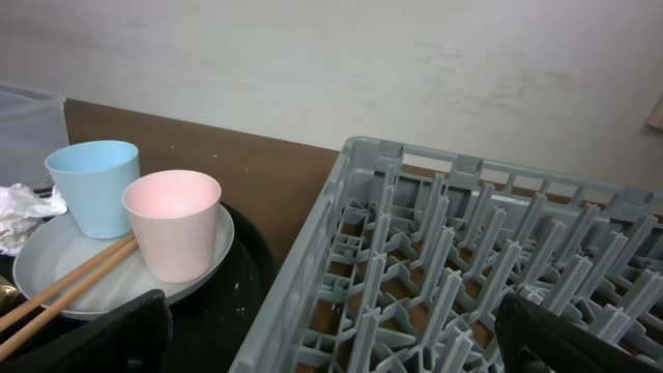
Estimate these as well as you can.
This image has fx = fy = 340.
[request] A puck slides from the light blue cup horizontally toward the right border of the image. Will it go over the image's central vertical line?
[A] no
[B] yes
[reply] B
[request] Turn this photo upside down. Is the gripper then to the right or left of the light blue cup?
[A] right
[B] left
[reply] B
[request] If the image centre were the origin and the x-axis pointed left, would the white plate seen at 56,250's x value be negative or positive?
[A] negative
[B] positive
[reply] B
